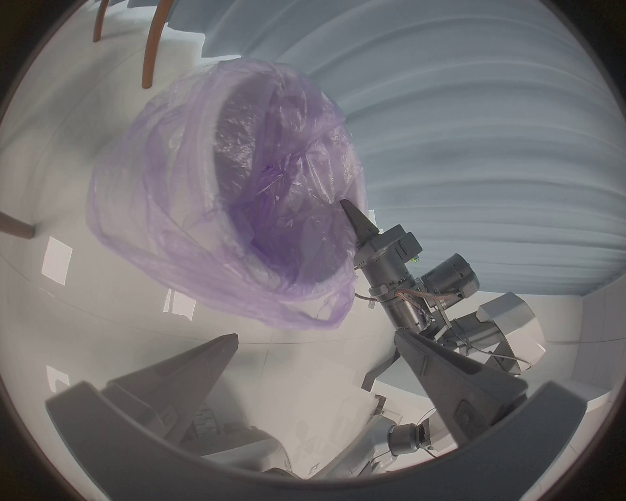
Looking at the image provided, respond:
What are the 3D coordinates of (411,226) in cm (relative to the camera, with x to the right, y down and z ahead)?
(60.9, -15.2, 93.5)

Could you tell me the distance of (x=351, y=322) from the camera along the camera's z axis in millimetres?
941

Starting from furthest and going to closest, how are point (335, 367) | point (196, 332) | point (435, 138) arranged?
1. point (335, 367)
2. point (435, 138)
3. point (196, 332)

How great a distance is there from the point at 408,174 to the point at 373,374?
156.6 cm

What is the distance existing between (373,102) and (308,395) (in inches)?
49.07

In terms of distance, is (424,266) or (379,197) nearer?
(379,197)

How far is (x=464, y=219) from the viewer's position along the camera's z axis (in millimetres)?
702

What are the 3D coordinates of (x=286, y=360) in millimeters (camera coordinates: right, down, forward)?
(-97, 423, 579)

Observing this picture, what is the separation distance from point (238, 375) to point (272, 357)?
0.442ft

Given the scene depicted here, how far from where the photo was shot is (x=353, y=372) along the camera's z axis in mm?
1031

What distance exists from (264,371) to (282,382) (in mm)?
126

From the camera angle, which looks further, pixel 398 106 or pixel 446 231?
pixel 446 231

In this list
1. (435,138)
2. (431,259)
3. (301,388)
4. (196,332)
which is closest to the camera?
(196,332)

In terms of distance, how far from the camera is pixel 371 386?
44.67 inches

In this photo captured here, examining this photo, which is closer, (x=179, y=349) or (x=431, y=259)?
(x=179, y=349)

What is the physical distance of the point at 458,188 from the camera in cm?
58.9

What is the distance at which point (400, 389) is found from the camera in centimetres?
100.1

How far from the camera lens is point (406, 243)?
8.65 inches

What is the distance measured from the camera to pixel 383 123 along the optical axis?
444mm

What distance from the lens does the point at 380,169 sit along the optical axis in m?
0.652

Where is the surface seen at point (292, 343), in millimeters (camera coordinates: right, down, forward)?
(-74, 359, 602)

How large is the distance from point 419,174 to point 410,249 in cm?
53.2

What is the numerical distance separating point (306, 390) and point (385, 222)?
3.454ft
